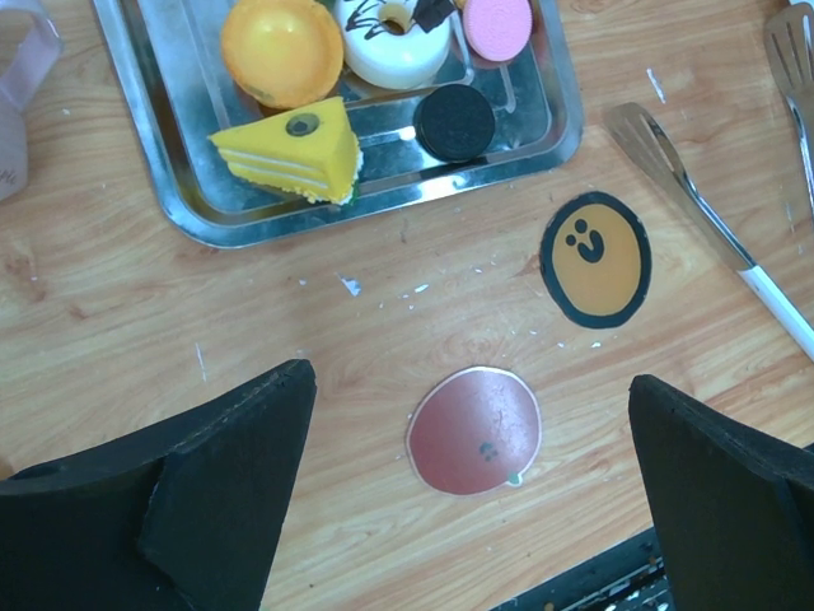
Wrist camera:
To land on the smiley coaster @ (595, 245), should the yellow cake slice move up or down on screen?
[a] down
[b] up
a
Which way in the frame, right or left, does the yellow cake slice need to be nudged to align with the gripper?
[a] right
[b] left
a
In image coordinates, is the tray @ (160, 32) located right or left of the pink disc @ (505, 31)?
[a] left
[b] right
a
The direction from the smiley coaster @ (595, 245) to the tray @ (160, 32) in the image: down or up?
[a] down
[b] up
b
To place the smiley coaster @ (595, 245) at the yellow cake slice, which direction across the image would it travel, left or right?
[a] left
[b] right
a
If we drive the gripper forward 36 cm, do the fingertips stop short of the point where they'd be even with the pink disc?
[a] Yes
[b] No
b
